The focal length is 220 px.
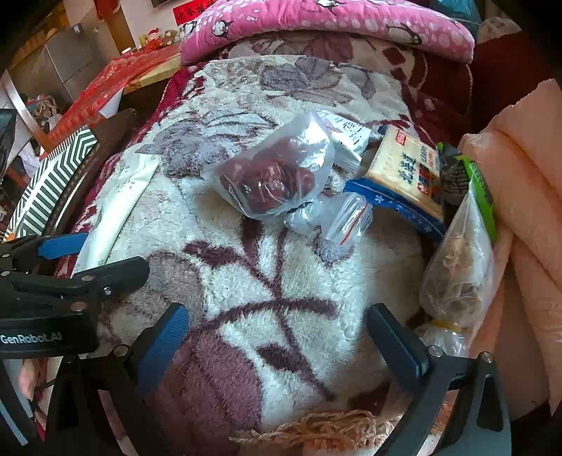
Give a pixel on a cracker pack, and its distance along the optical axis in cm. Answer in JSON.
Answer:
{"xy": [407, 168], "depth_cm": 12.2}

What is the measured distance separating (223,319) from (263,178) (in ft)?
0.25

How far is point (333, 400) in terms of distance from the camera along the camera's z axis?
87mm

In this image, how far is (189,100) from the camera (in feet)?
0.77

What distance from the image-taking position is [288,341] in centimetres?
10.0

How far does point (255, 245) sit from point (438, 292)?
10.2cm

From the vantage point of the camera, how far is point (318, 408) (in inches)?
3.39

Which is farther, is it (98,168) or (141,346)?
(98,168)

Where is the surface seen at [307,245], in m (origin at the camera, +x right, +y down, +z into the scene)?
(0.017, 0.002, 0.120)

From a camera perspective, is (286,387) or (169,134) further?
(169,134)

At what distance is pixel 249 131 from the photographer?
0.17m

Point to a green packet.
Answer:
(477, 189)

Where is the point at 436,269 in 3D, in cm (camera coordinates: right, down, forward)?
(7.5, 1.3, 8.2)

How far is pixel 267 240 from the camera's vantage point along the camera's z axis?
0.406 feet

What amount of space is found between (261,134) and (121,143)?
24.8 centimetres

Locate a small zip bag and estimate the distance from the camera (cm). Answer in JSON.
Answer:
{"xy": [340, 220], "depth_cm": 9.4}

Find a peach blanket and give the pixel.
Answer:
(527, 175)

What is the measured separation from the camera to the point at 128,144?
0.747ft

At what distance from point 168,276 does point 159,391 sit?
2.79 inches

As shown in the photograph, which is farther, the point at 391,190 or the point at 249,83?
the point at 249,83

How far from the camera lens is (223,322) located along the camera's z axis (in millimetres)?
105
